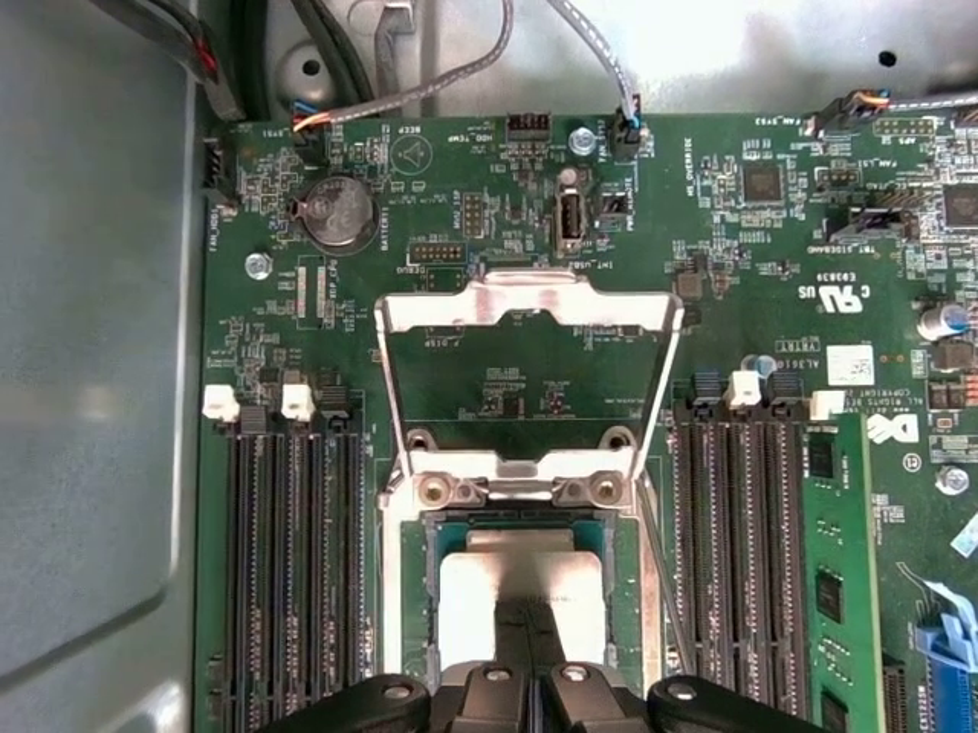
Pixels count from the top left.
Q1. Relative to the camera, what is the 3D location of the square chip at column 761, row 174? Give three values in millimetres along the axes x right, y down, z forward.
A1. (79, -58, 175)

